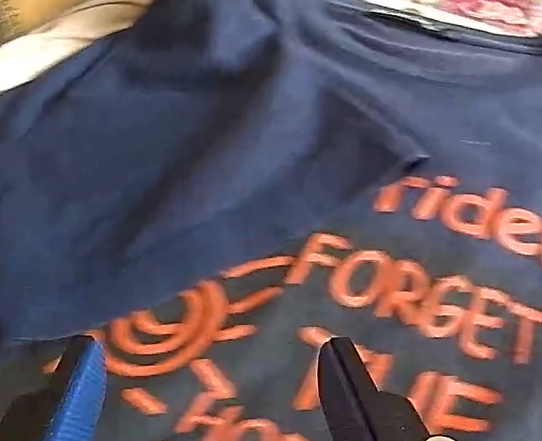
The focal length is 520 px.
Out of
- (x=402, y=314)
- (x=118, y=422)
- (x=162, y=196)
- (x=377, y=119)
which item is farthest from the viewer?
(x=377, y=119)

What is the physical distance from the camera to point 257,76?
0.842 ft

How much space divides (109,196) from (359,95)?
0.13 meters

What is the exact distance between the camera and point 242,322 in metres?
0.17

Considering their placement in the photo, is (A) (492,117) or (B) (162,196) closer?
(B) (162,196)

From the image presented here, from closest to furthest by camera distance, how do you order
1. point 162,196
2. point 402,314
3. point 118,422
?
point 118,422, point 402,314, point 162,196

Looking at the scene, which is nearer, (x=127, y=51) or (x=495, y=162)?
(x=495, y=162)

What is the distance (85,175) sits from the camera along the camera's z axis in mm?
219

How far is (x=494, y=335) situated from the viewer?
16.3cm

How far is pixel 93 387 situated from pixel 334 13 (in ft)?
0.96

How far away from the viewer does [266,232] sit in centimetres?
19.7

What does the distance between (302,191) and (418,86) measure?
0.10 meters

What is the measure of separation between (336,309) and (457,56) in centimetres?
18.9

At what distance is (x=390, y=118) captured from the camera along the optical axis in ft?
0.79

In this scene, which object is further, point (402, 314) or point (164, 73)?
point (164, 73)

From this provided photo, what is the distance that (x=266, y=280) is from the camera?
0.600 ft

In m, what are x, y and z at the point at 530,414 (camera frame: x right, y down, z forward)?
(0.083, 0.060, 0.141)

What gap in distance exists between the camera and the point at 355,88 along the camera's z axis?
259 mm

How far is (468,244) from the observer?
190mm

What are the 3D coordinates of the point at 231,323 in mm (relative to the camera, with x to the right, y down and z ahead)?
(-13, 34, 171)

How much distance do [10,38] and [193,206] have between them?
208mm

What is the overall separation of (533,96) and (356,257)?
0.509 ft

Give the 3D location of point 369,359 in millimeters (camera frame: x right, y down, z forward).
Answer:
(32, 44, 160)
